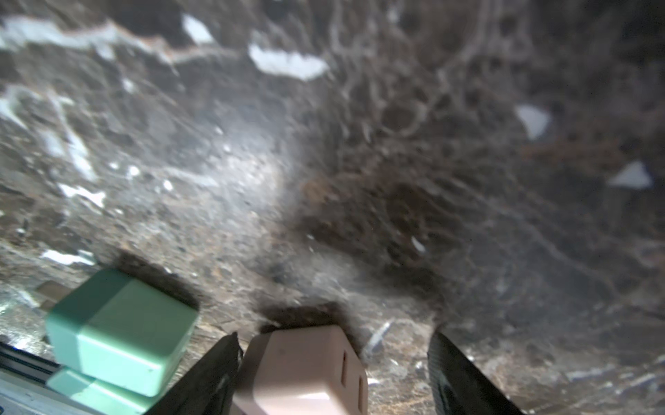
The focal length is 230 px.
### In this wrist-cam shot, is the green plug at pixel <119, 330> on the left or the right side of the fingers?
Left.

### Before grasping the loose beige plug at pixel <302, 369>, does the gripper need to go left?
Yes.

